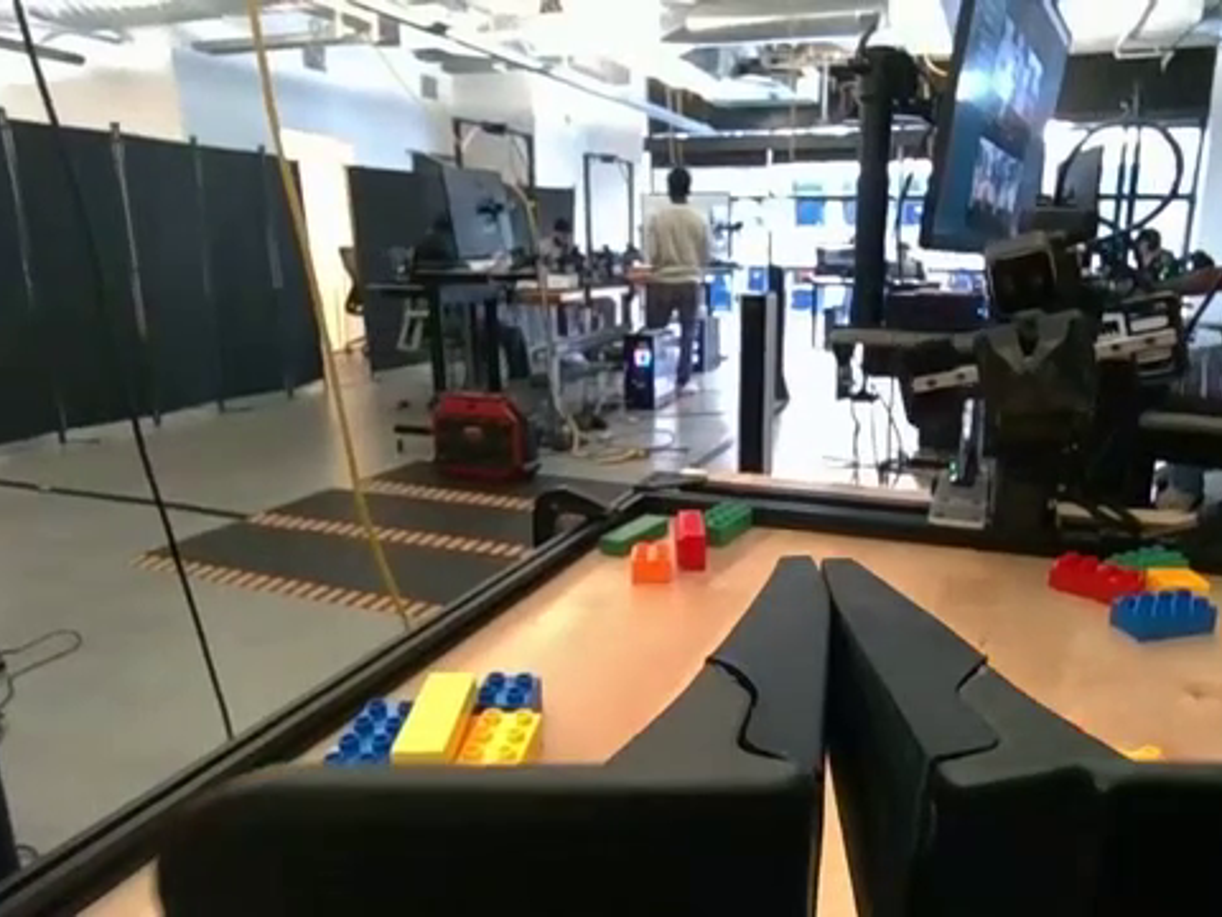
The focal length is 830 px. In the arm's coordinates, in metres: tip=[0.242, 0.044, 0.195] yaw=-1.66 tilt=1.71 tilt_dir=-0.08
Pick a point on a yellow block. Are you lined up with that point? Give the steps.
Yellow block: at (434, 729)
Where the gripper would land if it went straight down: below the picture
Offset right in the picture: about -0.156 m
Offset up in the picture: about 0.252 m
Picture right, in the arm's axes = (cos(yaw), sin(yaw)) = (cos(-1.66), sin(-1.66)) = (-0.089, -0.996)
Picture up, in the arm's axes = (-sin(yaw), cos(yaw)) = (0.996, -0.089)
Move = offset right * picture right + offset up * picture up = -0.156 * (-0.089, -0.996) + 0.252 * (0.996, -0.089) = (0.265, 0.133) m
Goal = tip + move = (0.242, 0.044) + (0.265, 0.133) = (0.507, 0.177) m
Distance to move = sqrt(0.265^2 + 0.133^2) = 0.297 m
Lined up (within 0.02 m)? 0.297 >= 0.02, so no
